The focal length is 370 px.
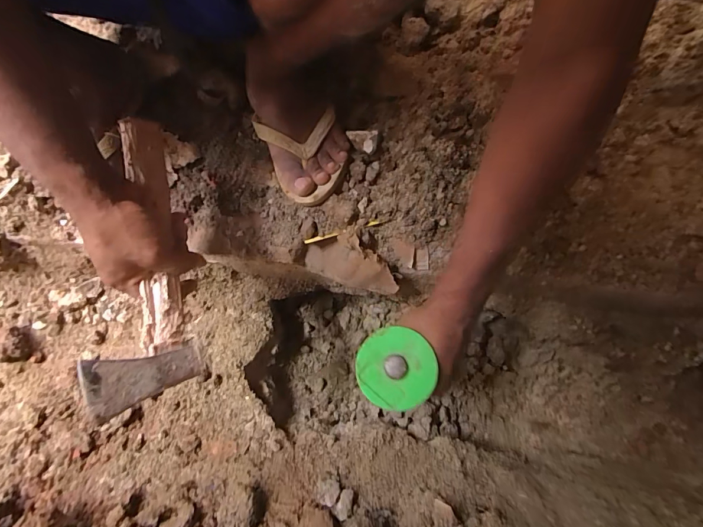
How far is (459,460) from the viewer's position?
533 millimetres

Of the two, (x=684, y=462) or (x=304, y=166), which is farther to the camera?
(x=684, y=462)

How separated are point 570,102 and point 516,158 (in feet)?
0.177

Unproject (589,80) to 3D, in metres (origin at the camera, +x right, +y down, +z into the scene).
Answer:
(0.175, -0.135, 0.274)

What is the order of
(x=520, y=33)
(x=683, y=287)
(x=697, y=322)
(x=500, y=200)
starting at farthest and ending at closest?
(x=697, y=322) > (x=683, y=287) > (x=520, y=33) > (x=500, y=200)

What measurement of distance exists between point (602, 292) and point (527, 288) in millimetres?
112

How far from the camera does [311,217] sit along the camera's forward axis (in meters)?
0.474

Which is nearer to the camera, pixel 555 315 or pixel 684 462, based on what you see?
pixel 555 315

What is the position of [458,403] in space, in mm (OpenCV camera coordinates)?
(187, 245, 655)

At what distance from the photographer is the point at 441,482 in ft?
1.606

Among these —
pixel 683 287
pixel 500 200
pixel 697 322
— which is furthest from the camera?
pixel 697 322

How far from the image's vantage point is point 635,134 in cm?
49.4

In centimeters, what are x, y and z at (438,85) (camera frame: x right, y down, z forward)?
(11.3, -23.2, 49.0)

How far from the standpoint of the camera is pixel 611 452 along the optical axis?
0.646 metres

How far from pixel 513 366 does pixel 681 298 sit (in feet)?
0.862

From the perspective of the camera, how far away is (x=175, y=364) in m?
0.366

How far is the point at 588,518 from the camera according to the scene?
0.485 m

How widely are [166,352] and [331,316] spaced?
0.333 metres

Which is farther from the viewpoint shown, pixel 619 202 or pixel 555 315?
pixel 555 315

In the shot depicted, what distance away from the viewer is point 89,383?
12.44 inches

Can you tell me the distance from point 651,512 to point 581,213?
0.406 m

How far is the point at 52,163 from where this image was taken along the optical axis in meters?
0.290

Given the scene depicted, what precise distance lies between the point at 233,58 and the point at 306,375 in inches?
19.94
